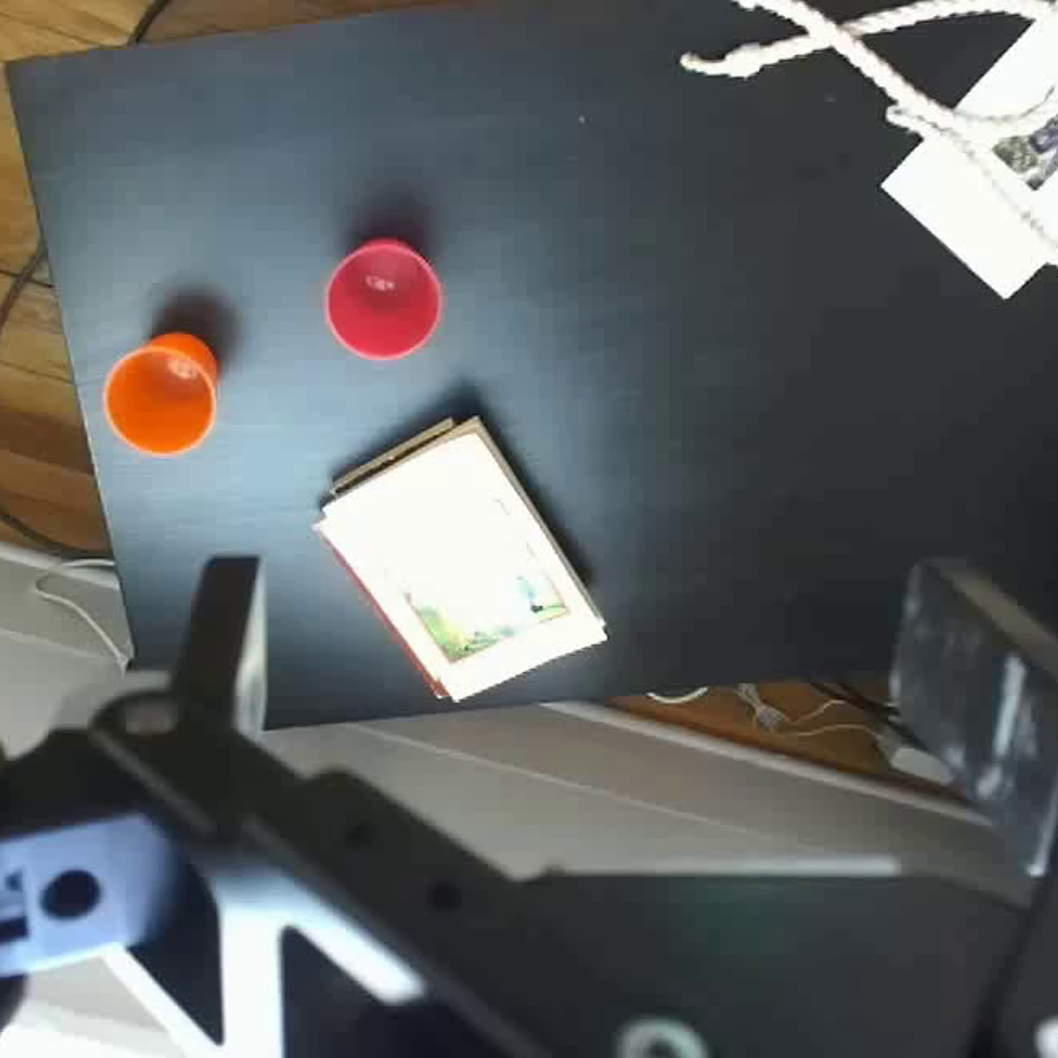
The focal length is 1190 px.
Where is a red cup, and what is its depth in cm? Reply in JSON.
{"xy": [385, 296], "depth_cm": 86.3}
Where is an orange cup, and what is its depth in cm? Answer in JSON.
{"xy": [155, 393], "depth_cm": 87.6}
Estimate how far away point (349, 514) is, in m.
0.896
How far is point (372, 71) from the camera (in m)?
0.808
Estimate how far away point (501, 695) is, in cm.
98.0
